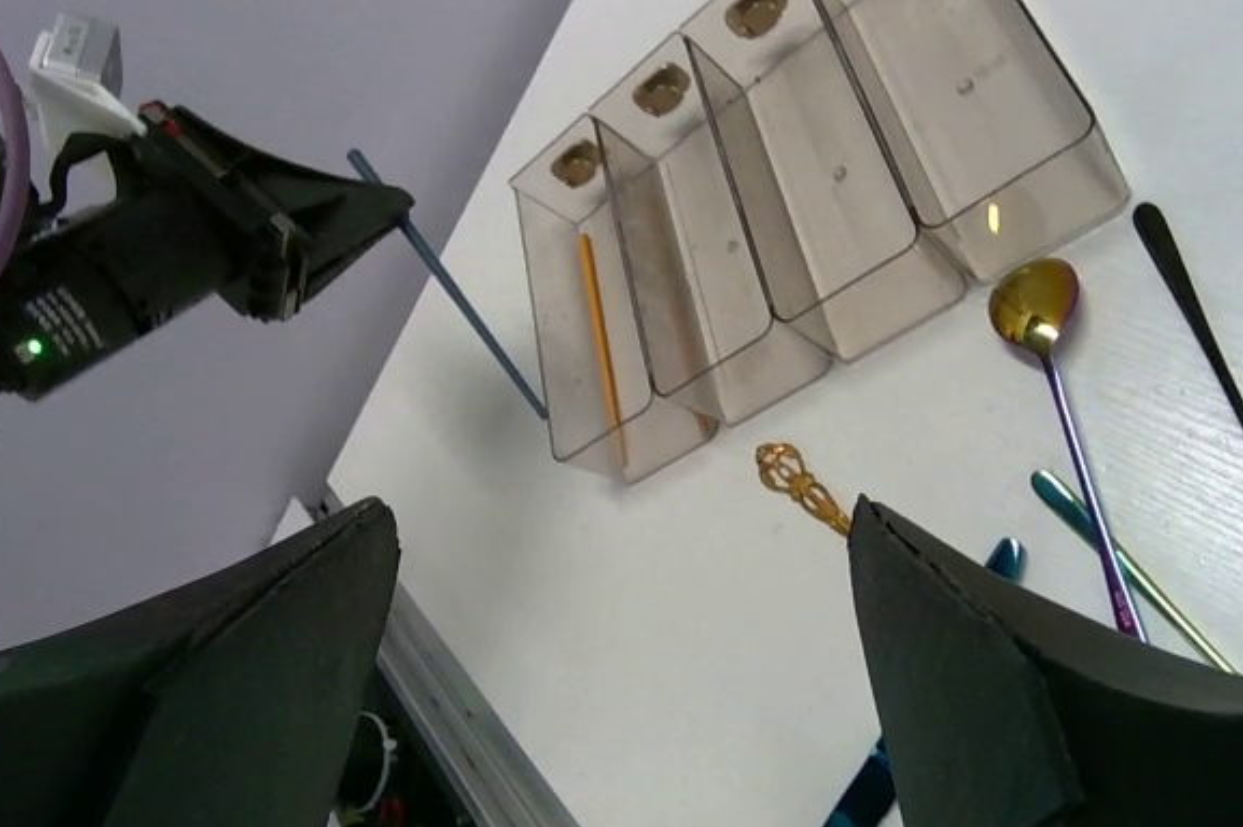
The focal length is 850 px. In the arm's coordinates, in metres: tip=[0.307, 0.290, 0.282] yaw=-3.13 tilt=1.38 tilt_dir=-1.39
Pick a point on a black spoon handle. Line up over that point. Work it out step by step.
Black spoon handle: pixel (1157, 240)
Spot straight below the gripper: (1069, 683)
Gap right in the picture ~ 0.072 m
Gap up in the picture ~ 0.176 m
Picture right, in the arm's axes = (cos(yaw), sin(yaw)) = (cos(-3.13), sin(-3.13)) = (-1.000, -0.012)
Picture up, in the arm's axes = (-sin(yaw), cos(yaw)) = (0.012, -1.000)
Move = gap right * picture right + gap up * picture up = 0.072 * (-1.000, -0.012) + 0.176 * (0.012, -1.000) = (-0.070, -0.177) m
Goal = tip + move = (0.307, 0.290) + (-0.070, -0.177) = (0.237, 0.113) m
Length of the move = sqrt((-0.070)**2 + (-0.177)**2) = 0.190 m
Lined up already (within 0.02 m)? 0.190 >= 0.02, so no
